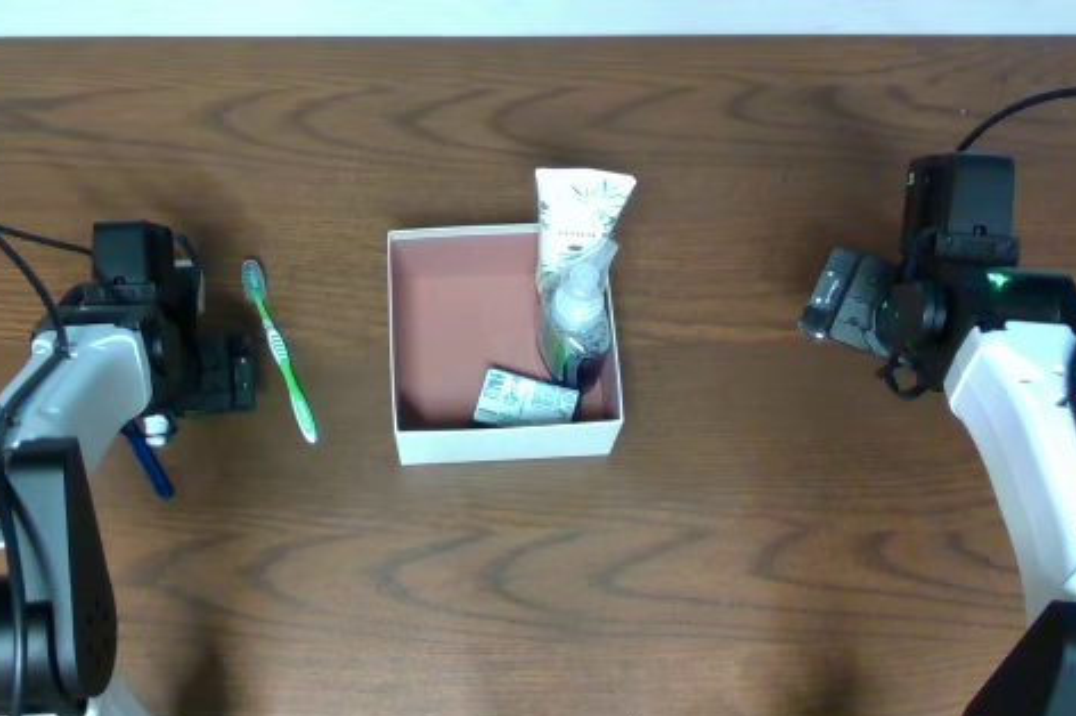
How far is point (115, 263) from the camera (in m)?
0.74
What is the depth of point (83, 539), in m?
0.50
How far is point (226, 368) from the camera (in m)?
0.86
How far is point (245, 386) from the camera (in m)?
0.88
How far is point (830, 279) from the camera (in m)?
0.78
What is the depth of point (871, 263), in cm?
75.1
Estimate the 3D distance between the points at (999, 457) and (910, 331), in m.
0.10
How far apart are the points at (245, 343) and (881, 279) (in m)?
0.51
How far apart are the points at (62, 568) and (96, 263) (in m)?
0.33
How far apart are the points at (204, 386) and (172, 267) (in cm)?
11.8
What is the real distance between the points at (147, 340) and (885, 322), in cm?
49.5
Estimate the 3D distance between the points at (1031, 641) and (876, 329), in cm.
34.7
